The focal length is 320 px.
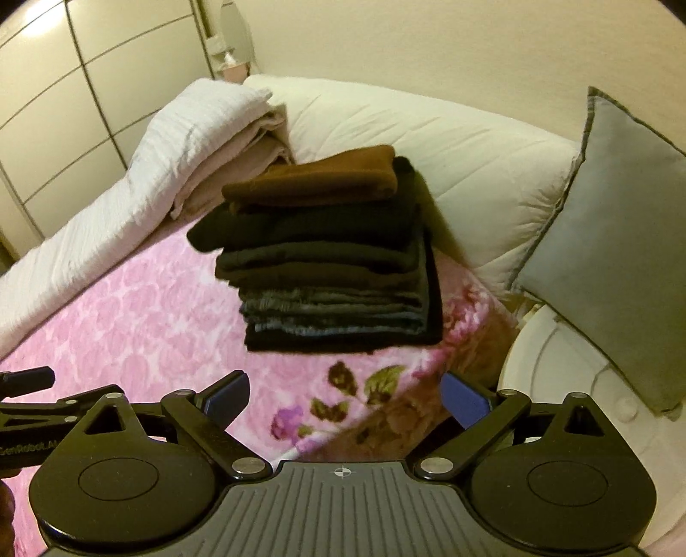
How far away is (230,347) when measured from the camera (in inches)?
27.22

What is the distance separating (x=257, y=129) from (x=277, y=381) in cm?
86.5

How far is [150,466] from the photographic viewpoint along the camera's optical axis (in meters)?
0.050

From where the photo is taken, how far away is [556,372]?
1.302ft

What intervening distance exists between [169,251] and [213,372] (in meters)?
0.549

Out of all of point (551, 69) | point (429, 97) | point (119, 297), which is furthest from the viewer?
point (119, 297)

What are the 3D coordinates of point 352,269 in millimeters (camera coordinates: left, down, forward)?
(-14, -43, 517)

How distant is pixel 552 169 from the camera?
0.400 m

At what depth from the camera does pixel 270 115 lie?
0.986 m

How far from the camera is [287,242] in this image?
20.18 inches

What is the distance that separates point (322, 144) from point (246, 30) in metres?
1.076

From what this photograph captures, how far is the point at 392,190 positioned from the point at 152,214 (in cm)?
93.0

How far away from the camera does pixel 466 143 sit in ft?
1.748

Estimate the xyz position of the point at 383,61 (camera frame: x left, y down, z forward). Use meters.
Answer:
(-0.111, -0.668, 0.721)

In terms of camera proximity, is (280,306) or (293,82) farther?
(293,82)

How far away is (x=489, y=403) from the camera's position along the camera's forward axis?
0.087 meters

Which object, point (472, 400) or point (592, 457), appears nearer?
point (592, 457)

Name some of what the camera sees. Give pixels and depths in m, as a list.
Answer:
- pink rose-patterned blanket (142, 325): 0.787 m
- plain cream wall (428, 43): 0.570 m
- grey cushion (608, 239): 0.341 m
